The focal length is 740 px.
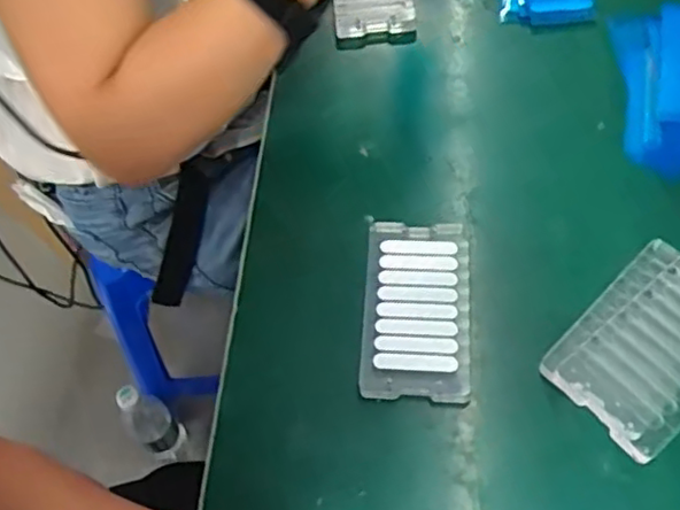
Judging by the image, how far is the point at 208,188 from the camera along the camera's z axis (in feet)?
2.45

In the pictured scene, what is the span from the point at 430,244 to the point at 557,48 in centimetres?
22.0

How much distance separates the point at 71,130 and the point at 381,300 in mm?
253

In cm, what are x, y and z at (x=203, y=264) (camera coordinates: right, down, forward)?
(-14.2, 1.0, 76.8)

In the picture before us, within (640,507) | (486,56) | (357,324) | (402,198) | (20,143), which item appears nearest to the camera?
(640,507)

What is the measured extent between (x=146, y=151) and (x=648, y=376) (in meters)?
0.36

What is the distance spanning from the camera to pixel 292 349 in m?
0.47

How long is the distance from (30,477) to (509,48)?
0.47 m

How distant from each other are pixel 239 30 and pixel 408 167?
17.0 cm

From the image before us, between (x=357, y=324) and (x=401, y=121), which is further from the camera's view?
(x=401, y=121)

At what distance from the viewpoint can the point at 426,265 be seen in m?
0.49

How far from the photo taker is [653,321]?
448mm

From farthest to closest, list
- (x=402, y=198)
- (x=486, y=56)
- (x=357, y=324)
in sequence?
(x=486, y=56)
(x=402, y=198)
(x=357, y=324)

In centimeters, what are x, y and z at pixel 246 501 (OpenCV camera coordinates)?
(-5.4, 14.1, 42.2)

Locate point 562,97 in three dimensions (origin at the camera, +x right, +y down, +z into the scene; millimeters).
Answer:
(171, -122, 572)

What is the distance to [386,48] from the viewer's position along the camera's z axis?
2.010 feet

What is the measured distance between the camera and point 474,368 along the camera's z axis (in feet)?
1.50

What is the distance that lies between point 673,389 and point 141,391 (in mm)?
831

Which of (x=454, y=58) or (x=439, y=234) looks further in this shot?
(x=454, y=58)

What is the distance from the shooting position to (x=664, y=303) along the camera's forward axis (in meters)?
0.45

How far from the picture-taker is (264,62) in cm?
46.3

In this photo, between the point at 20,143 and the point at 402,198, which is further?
the point at 20,143

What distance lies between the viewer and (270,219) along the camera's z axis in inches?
21.12
